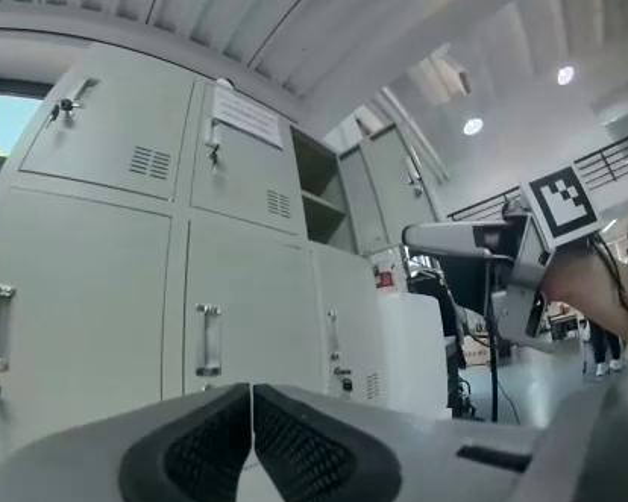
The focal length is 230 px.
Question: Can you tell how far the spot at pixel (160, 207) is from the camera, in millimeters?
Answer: Its depth is about 316 mm.

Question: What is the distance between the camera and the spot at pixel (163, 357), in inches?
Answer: I'd estimate 9.7 in.

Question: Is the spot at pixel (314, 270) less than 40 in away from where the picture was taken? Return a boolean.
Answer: True

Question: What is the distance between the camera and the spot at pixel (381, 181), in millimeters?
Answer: That's 765 mm.

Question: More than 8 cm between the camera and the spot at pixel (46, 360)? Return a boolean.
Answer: True

